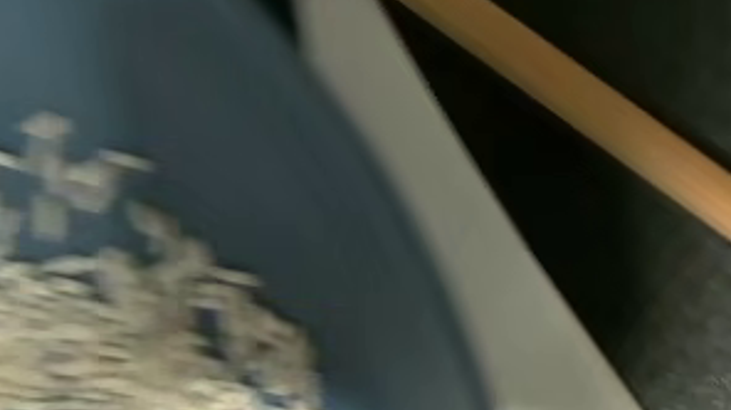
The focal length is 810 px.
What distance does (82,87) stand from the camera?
136 millimetres

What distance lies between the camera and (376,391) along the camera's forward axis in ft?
0.44

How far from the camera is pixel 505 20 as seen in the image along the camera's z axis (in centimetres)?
12.1

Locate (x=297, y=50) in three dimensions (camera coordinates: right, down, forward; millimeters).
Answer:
(-10, -24, 129)

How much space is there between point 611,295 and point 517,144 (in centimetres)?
2.9

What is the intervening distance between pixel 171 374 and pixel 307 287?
27 millimetres

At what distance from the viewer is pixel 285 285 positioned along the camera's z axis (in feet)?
0.44

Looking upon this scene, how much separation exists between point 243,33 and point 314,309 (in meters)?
0.04

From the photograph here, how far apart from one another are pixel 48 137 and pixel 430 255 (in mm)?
64

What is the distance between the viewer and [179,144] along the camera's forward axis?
13.5 centimetres

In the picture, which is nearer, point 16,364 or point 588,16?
point 588,16

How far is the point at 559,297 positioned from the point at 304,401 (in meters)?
0.05

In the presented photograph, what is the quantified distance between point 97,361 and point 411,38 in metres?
0.07

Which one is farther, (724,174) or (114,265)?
(114,265)

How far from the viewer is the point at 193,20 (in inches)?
5.16

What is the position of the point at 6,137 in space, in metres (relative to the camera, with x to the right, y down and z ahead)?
(-0.056, -0.010, 0.140)

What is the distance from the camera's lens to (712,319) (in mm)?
123

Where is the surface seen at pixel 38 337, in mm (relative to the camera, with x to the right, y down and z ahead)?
(-54, 22, 143)

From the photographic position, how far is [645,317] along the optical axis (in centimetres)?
12.5

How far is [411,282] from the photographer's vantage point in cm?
13.0
